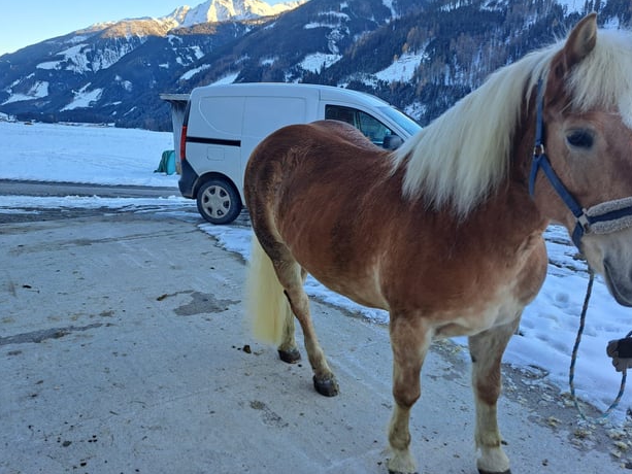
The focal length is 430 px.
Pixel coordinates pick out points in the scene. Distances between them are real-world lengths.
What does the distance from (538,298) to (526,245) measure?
2736 mm

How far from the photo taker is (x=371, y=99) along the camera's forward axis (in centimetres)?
673

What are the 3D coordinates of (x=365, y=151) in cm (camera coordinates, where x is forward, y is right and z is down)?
(259, 29, -51)

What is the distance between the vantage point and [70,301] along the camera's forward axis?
145 inches

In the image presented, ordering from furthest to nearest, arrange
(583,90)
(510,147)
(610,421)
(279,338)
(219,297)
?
(219,297) > (279,338) > (610,421) > (510,147) > (583,90)

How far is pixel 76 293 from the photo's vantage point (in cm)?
386

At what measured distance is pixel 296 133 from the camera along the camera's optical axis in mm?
2912

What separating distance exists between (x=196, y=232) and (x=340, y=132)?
3.93 metres

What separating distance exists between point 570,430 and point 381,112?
5018 mm

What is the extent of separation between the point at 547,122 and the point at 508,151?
18cm

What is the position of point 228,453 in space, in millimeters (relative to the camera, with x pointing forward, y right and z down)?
(2072, -422, 1038)

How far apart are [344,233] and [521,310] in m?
0.83

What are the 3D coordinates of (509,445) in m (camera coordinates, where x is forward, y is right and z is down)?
(2.28, 0.98, 1.06)

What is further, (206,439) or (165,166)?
(165,166)

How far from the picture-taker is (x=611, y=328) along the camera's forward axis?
11.7 feet

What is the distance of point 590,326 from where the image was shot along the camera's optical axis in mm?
3606

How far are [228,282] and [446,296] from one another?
3.00m

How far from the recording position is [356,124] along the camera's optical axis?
6623 millimetres

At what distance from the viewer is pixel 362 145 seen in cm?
288

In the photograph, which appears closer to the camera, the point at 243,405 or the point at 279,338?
the point at 243,405

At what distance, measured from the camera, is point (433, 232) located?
5.65ft

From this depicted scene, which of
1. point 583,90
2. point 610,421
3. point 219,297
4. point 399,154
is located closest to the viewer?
point 583,90

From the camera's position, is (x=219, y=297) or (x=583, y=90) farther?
(x=219, y=297)
